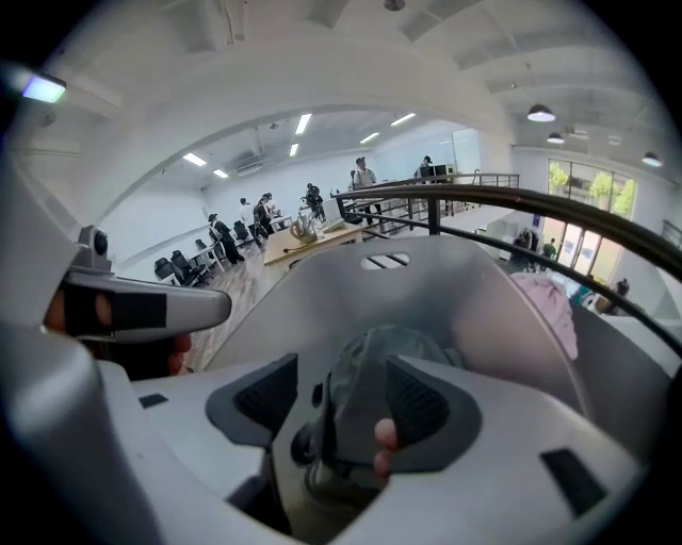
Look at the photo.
- distance from the surface at [243, 143] to the surface at [324, 228], in millimetres?
= 5005
- Who's farther from the camera here, the surface at [240, 310] or the surface at [421, 281]?
= surface at [240, 310]
- i need the depth for the smooth grey walls at [404, 288]
Report lengths in millimetres. Answer unknown if you can't see it.
= 257
